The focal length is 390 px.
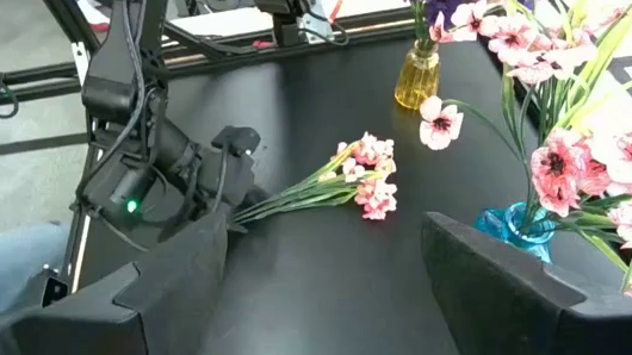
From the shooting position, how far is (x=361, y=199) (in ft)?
1.804

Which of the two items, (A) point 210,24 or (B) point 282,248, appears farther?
(A) point 210,24

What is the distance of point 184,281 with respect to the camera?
7.4 cm

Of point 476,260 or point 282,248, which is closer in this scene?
point 476,260

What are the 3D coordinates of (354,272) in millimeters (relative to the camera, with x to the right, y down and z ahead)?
(49, 123, 511)

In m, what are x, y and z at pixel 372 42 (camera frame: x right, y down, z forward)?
(0.111, -0.267, 0.766)

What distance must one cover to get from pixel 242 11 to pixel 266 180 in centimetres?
45.5

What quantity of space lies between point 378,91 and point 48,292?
580 mm

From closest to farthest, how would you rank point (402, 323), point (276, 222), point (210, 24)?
point (402, 323), point (276, 222), point (210, 24)

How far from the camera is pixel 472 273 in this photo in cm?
8.3

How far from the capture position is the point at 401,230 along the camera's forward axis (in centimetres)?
54.0

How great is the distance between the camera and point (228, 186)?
0.442 meters

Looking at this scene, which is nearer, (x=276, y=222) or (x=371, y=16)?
(x=276, y=222)

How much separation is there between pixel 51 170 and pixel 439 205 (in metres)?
1.859

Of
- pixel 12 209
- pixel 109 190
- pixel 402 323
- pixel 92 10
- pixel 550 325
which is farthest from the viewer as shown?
pixel 12 209

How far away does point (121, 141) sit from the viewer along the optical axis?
0.364 m

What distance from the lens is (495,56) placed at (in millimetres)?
723

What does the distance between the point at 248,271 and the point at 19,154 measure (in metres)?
1.911

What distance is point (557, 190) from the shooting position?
0.220 meters

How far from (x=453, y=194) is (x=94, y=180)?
1.508ft

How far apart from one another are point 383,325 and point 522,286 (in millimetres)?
436

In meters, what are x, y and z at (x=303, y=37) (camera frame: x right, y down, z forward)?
(-0.025, -0.270, 0.741)

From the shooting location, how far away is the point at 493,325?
77mm
